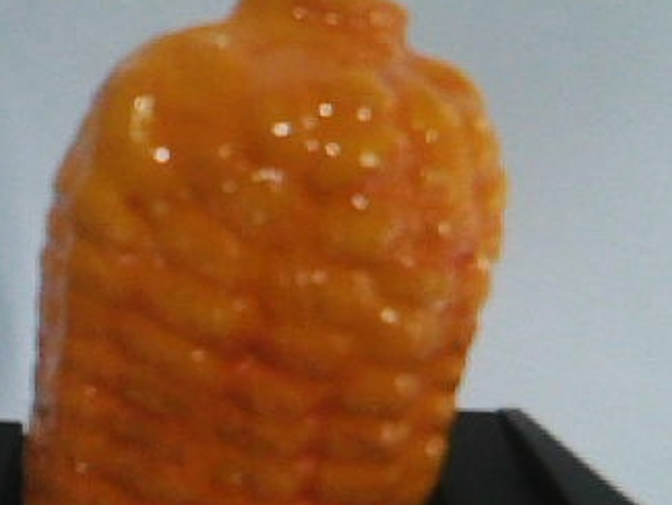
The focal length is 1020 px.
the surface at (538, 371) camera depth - 211 millimetres
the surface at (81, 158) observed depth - 90 millimetres
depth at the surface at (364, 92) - 87 millimetres
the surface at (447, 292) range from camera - 93 millimetres
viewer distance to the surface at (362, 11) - 95 millimetres
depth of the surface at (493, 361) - 210 millimetres
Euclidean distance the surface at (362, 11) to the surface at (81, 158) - 30 millimetres
